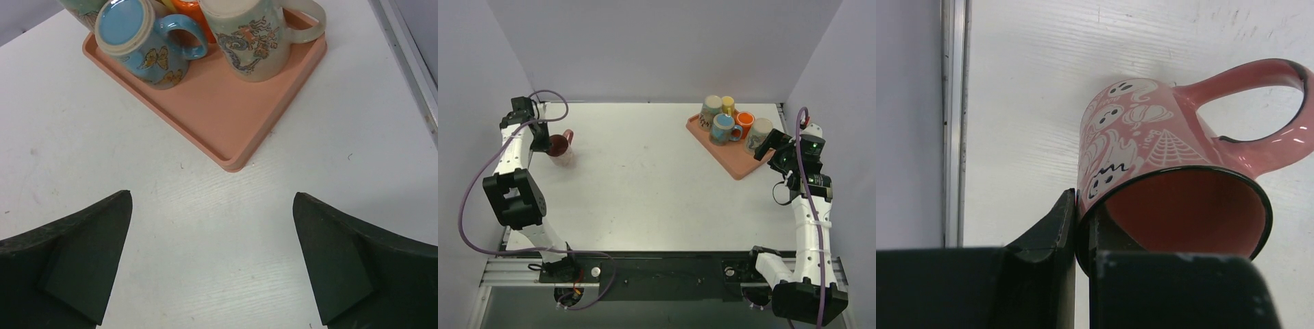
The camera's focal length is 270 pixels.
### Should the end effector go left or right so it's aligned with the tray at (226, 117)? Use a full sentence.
With respect to the fingers, the tray at (226, 117) is located on the right.

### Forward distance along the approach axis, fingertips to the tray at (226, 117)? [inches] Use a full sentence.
Ignoring sideways offset, the tray at (226, 117) is ahead of the fingertips along the gripper's pointing direction by 8.8in.

